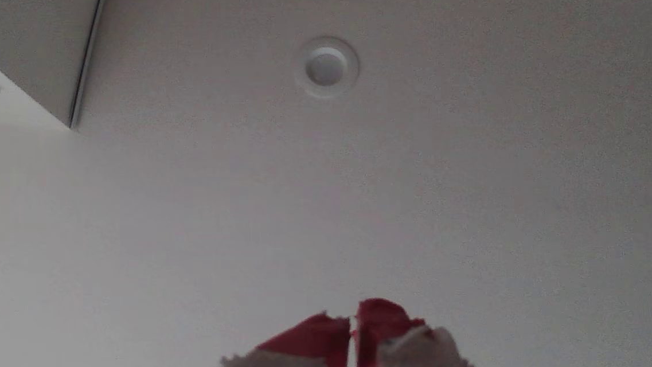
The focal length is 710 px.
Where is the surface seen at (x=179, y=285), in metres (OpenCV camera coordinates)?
(-0.245, 0.172, 1.168)

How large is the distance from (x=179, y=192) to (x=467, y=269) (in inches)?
20.13

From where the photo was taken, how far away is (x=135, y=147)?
4.031ft

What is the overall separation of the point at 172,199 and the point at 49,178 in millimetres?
242

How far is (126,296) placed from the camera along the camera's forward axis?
116.1cm

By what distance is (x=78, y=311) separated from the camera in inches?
45.33

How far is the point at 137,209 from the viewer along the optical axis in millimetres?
1200

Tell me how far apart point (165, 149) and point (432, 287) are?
52.1 centimetres

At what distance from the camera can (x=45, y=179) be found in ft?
3.972

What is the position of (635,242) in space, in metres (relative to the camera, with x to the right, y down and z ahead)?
(0.577, 0.111, 1.197)

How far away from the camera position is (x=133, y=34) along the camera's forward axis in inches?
50.60

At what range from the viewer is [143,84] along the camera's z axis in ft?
4.130

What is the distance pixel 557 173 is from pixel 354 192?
1.230 feet

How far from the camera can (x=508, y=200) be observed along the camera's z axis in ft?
3.982

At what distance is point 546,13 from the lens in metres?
1.317

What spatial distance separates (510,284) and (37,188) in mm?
858

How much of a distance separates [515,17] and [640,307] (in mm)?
609

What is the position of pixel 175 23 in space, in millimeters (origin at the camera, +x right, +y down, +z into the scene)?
(-282, -304, 1292)
